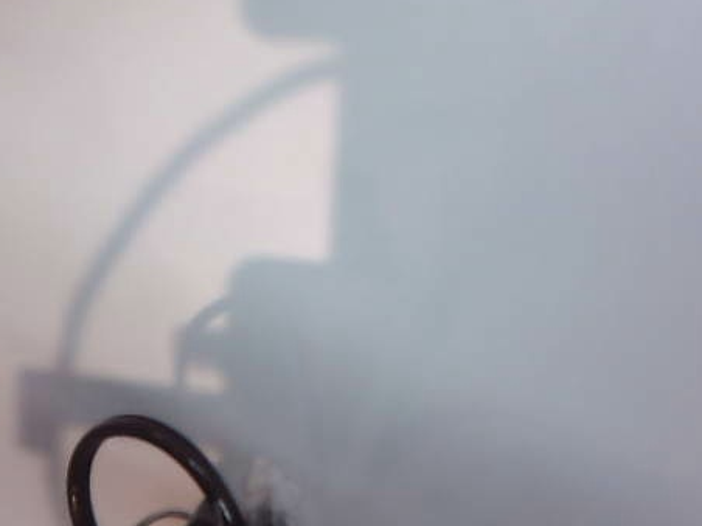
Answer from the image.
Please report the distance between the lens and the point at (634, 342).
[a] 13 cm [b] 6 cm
[a] 13 cm
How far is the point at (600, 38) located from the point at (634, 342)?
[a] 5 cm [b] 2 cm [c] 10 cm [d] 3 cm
[a] 5 cm
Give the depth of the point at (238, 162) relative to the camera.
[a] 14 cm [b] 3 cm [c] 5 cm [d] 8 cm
[a] 14 cm
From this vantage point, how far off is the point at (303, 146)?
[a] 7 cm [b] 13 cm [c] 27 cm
[b] 13 cm
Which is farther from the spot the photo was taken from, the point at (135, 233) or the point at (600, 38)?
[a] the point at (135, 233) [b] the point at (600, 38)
[a] the point at (135, 233)
